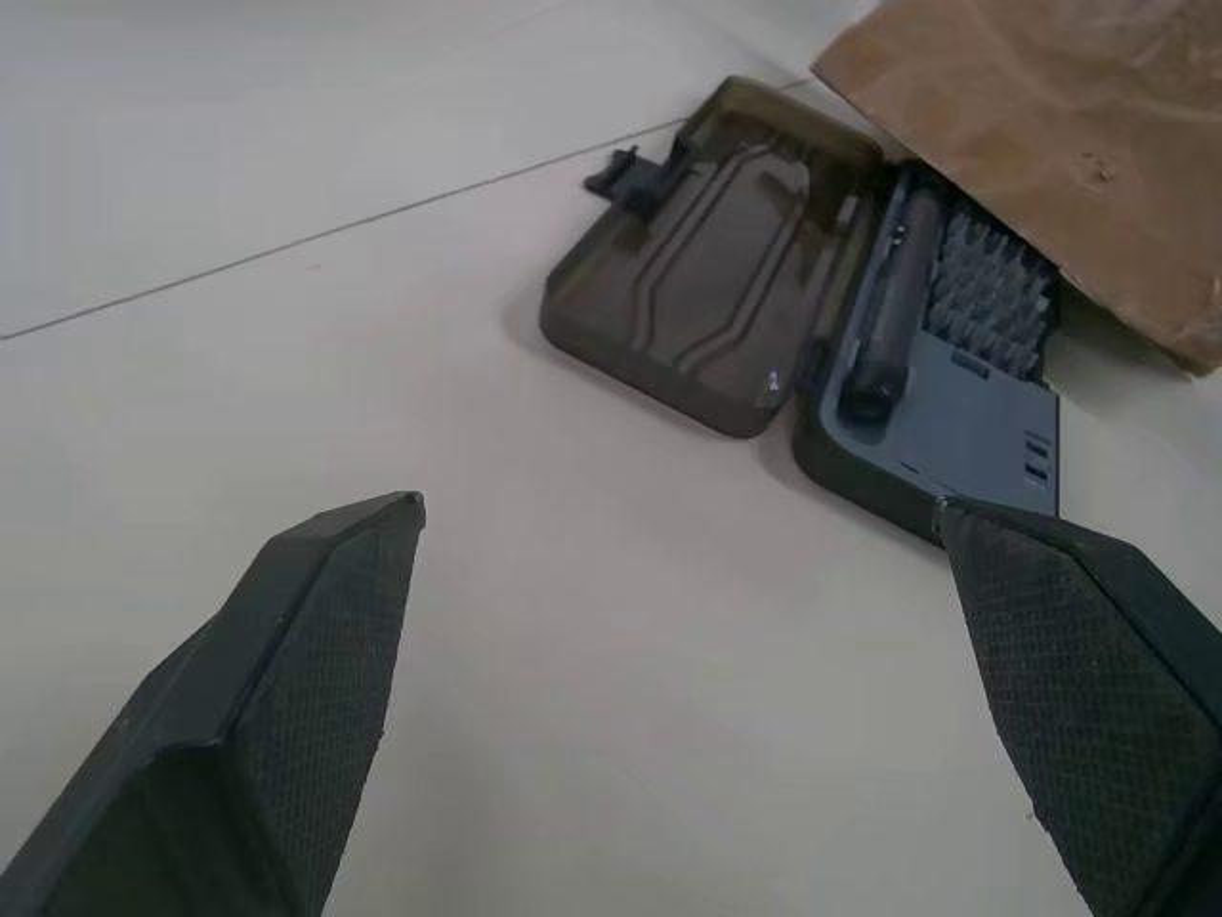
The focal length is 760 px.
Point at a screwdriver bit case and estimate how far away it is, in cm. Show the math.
Location: (770, 266)
Edges: (591, 178), (1056, 421)
Size in pixels = √((1056 - 591)² + (421 - 178)²) = 525 px
Real size ≈ 18.2 cm
Depth = focal length × real size / size in pixels = 760 × 18.2 / 525 = 26.3 cm
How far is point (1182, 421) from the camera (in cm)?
29.0
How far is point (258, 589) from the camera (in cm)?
6.9
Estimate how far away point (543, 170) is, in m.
0.279
